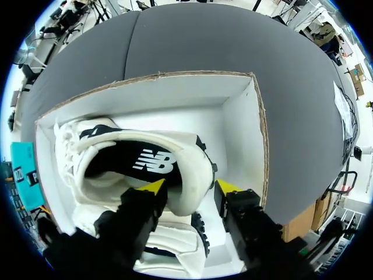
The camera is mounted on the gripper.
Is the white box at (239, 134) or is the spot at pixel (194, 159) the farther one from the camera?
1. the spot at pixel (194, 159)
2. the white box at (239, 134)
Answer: 2.
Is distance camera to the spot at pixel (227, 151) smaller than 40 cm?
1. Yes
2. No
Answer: 1.
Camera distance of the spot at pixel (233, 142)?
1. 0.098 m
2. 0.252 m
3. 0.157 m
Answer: 3.
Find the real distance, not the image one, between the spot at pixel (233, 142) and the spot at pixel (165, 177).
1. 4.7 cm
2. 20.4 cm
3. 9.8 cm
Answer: 3.
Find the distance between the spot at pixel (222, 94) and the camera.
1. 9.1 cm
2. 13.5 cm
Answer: 2.
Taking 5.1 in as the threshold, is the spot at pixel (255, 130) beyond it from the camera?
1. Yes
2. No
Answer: 2.
